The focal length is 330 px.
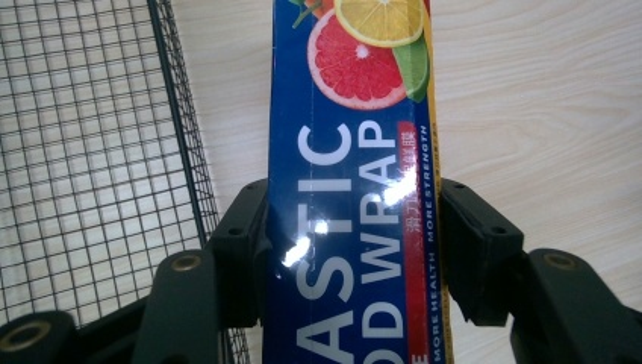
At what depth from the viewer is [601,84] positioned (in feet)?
1.01

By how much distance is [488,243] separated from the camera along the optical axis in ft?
0.22

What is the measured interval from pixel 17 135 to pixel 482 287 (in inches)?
11.81

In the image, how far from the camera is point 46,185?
0.753ft

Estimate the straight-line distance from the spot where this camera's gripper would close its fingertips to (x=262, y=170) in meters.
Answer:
0.15

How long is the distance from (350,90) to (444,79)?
0.23 metres

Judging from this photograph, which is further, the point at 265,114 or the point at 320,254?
the point at 265,114

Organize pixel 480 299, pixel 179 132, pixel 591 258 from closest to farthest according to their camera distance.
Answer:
pixel 480 299 < pixel 179 132 < pixel 591 258

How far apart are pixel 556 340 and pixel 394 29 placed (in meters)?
0.08

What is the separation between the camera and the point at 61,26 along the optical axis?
0.24 meters

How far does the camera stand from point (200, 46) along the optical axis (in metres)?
0.26

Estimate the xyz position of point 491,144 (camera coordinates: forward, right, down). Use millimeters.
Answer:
(286, 148, -33)

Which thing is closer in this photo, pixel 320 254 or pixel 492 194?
pixel 320 254

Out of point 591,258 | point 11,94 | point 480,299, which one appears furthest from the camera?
point 591,258

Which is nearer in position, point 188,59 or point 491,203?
point 188,59

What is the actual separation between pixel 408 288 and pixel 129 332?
0.06 m

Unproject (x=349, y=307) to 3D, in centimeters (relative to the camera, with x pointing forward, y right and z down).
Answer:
(7.0, 0.6, 2.7)

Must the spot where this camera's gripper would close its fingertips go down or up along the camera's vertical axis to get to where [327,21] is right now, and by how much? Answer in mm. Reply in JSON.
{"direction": "up", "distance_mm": 50}

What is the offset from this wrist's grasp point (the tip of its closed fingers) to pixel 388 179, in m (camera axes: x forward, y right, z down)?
(-0.036, 0.006, -0.008)

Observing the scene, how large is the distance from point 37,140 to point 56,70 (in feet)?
0.17

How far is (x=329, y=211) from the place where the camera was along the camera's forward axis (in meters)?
0.07

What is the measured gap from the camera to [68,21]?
0.792ft

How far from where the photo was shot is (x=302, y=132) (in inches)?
3.09

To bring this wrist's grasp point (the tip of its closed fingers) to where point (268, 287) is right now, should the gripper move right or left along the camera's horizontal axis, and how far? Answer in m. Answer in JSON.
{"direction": "left", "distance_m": 0.021}

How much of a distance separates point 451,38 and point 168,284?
306 mm

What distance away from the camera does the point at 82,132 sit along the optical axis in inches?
9.30

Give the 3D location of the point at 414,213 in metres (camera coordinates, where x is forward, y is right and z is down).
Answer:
(0.076, 0.022, 0.007)
